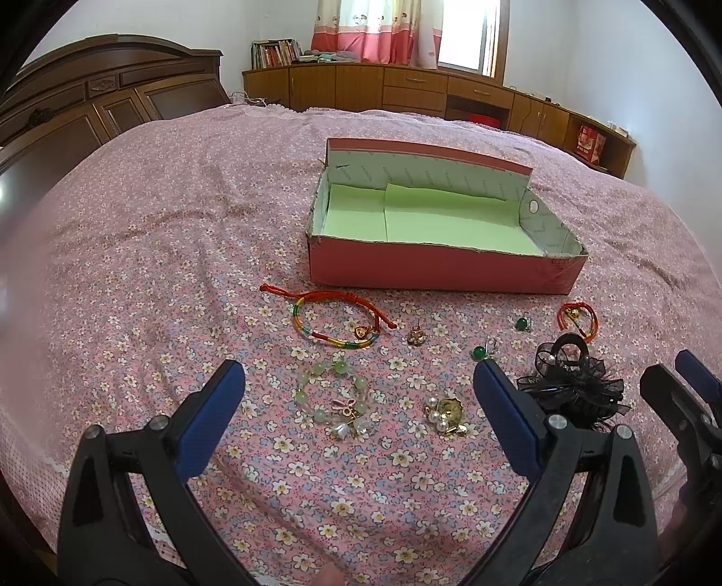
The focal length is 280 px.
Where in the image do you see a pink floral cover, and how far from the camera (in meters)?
(136, 253), 0.250 meters

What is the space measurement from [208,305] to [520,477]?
26.1cm

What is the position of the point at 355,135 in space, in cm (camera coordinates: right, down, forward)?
(-0.2, -31.8, 51.7)

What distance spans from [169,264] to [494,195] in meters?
0.40

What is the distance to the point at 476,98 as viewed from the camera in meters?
1.71

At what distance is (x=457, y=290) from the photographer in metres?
0.23

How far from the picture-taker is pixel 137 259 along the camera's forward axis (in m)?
0.24

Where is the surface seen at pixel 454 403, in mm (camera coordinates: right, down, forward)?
(63, 74, 160)

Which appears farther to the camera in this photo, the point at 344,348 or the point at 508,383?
the point at 344,348

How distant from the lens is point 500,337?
0.20m

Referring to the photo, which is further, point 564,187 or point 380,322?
point 564,187

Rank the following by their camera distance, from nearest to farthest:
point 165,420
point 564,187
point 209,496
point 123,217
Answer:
1. point 165,420
2. point 209,496
3. point 123,217
4. point 564,187

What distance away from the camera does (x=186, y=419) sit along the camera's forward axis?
0.06 metres

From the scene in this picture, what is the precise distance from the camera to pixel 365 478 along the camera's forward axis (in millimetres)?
128

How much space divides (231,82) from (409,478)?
237.9 centimetres

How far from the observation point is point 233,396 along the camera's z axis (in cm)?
9.2

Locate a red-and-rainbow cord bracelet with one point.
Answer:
(336, 322)

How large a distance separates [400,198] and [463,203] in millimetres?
84

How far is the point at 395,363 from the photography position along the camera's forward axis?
185mm

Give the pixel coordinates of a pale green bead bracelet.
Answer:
(334, 397)
